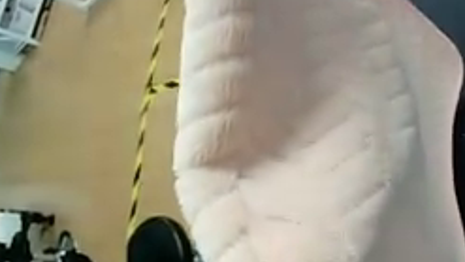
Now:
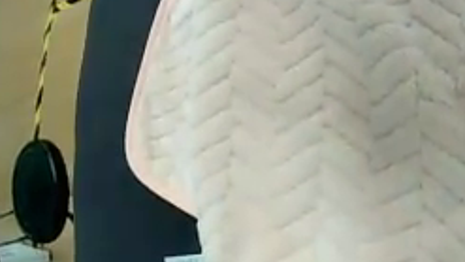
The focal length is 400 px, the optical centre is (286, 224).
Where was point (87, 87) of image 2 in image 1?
hidden
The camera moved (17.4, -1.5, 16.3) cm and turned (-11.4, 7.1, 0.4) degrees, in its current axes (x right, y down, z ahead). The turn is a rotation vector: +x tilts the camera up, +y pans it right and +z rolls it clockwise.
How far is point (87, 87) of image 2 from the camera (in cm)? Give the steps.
Match in image 1: hidden, so can't triangulate
Estimated depth: about 30.6 cm
